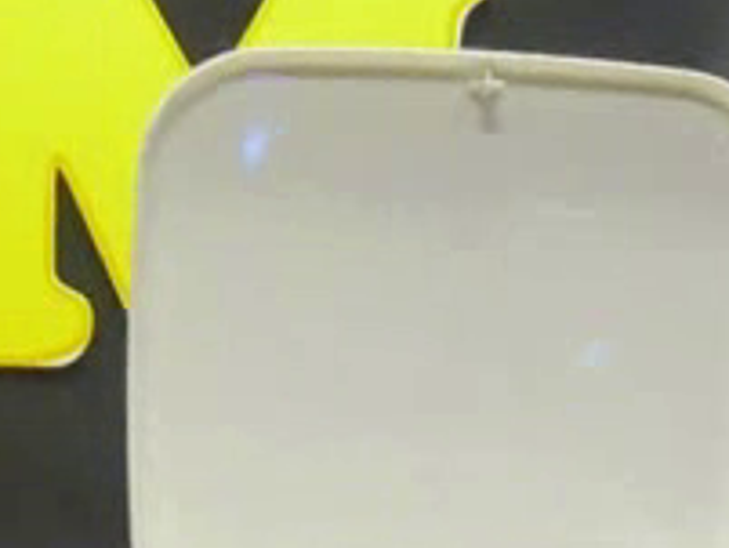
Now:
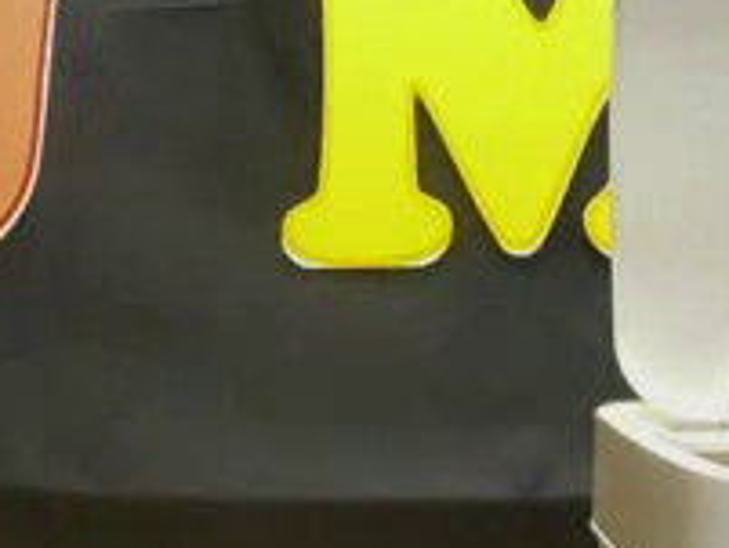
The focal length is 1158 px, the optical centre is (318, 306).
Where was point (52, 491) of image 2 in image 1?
out of view
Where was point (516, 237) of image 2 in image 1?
hidden
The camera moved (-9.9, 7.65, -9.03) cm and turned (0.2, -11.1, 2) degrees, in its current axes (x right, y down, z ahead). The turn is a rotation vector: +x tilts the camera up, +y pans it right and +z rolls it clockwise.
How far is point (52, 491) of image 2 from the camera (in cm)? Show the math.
Match in image 1: out of view, so can't triangulate
Depth ~ 79.2 cm
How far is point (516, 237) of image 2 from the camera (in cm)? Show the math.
Match in image 1: hidden, so can't triangulate
Depth ~ 80.1 cm
